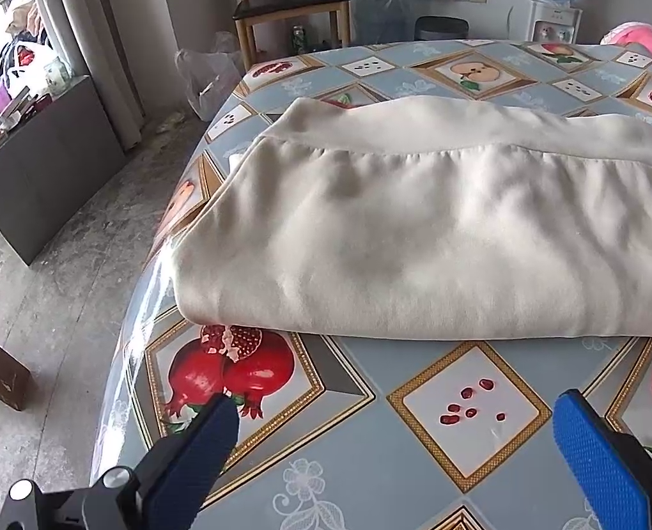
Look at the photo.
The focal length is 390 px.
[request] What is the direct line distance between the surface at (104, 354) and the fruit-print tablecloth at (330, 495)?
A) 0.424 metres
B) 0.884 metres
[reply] B)
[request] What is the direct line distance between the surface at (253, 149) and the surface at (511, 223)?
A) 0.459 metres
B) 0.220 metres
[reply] B)
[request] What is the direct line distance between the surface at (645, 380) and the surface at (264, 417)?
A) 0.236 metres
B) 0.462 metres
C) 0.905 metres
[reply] A)
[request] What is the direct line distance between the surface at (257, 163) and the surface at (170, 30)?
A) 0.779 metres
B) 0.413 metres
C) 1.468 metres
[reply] C)
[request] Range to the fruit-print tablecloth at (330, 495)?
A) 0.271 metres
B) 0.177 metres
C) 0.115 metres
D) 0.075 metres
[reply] B)
